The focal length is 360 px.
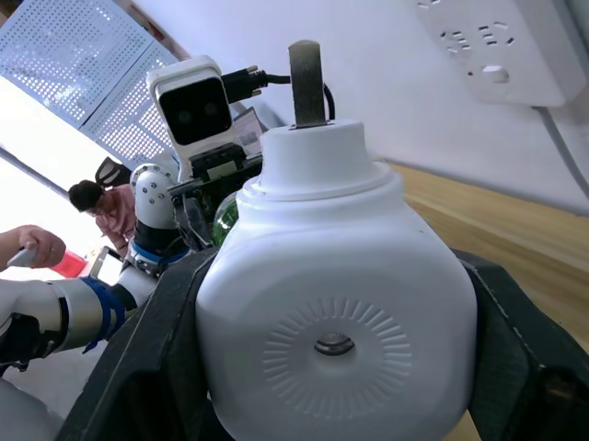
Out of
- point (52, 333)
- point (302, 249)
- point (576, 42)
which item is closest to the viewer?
point (302, 249)

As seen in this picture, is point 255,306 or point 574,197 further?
point 574,197

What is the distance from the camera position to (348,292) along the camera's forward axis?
0.222 feet

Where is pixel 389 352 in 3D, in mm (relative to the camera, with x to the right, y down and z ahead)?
(19, 26, 72)

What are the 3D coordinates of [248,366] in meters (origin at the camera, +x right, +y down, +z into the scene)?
(-0.009, 0.029, 0.072)

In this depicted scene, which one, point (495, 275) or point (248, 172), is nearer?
point (495, 275)

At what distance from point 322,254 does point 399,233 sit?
0.015 m

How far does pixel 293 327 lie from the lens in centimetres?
7.0

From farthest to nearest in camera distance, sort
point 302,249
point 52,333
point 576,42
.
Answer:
point 52,333
point 576,42
point 302,249

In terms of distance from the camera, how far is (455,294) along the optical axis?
68 millimetres

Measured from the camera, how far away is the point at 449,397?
7.2cm

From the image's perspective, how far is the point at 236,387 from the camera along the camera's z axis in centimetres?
7.3

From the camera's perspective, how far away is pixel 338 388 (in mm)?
75

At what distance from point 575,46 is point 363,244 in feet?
0.808

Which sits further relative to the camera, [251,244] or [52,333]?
[52,333]

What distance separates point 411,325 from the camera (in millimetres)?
69

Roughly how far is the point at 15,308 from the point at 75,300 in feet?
0.158

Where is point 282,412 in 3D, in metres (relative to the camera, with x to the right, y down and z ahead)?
(-0.003, 0.041, 0.076)

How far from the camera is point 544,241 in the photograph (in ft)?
1.249

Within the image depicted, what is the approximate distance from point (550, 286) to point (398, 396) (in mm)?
360

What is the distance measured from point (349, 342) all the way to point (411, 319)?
1.5 centimetres

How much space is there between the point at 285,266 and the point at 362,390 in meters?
0.033

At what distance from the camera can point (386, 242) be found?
0.066 metres
